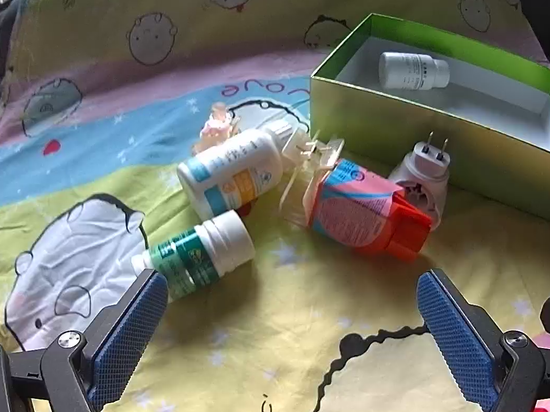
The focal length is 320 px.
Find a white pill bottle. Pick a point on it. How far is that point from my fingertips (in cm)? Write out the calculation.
Where the fingertips would meet: pixel (293, 265), depth ~ 13.1 cm
White pill bottle: pixel (236, 171), depth ~ 23.2 cm
Ahead = object depth - fingertip depth = 23.2 - 13.1 = 10.1 cm
Right of the fingertips ~ -4.1 cm
Down from the fingertips ~ -4.2 cm
Distance = sqrt(ahead**2 + right**2 + down**2) = sqrt(10.1**2 + (-4.1)**2 + (-4.2)**2) = 11.7 cm
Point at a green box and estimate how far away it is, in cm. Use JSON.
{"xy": [533, 164], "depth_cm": 21.2}
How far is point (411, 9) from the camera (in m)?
0.487
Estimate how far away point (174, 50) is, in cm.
43.4
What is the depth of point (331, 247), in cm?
23.6
